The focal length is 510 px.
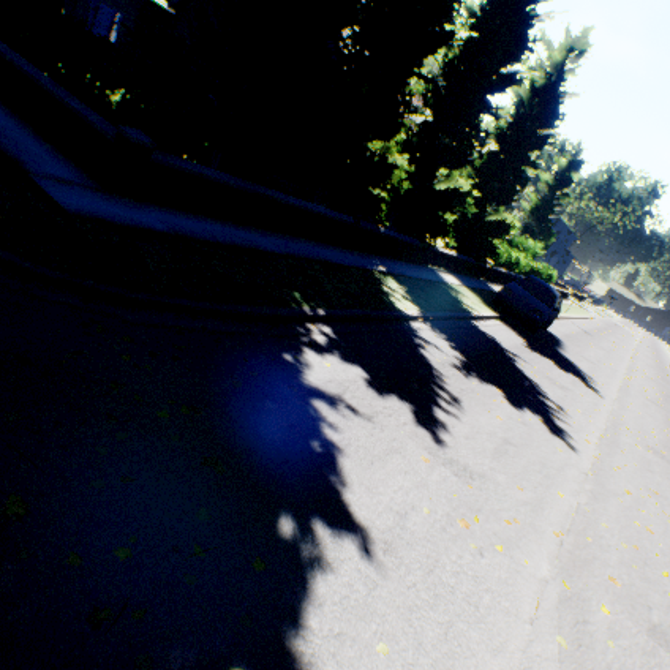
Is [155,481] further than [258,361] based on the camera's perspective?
No

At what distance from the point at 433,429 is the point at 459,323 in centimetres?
713

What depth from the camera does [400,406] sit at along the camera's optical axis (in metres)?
6.39

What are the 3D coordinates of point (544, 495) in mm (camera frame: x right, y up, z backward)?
(2641, -2029, -6095)

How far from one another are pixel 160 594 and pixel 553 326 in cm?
2387

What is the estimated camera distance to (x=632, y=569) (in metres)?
5.49

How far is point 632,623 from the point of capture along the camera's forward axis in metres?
4.53

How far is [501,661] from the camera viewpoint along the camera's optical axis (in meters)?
3.34

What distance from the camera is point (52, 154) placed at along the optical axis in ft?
26.9

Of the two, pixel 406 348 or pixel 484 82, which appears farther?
pixel 484 82

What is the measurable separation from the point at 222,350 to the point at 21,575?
122 inches

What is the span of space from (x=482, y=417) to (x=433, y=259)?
12215mm

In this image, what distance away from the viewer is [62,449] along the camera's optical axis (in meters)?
3.25

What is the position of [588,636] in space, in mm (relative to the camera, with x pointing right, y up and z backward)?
(2151, -2554, -4037)

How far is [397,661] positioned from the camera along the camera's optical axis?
2.97 m

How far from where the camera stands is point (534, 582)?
4.36m

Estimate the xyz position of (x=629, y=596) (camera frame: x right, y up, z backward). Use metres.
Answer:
(3.06, -2.72, -4.93)

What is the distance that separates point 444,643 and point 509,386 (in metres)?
7.26

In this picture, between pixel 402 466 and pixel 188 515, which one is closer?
pixel 188 515

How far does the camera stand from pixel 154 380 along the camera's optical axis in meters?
4.35

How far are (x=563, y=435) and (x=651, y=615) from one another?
4.15 meters

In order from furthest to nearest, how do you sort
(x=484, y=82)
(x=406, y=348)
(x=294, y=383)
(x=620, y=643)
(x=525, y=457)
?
1. (x=484, y=82)
2. (x=406, y=348)
3. (x=525, y=457)
4. (x=294, y=383)
5. (x=620, y=643)

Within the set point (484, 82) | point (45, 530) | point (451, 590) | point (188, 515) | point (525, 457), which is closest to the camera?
point (45, 530)
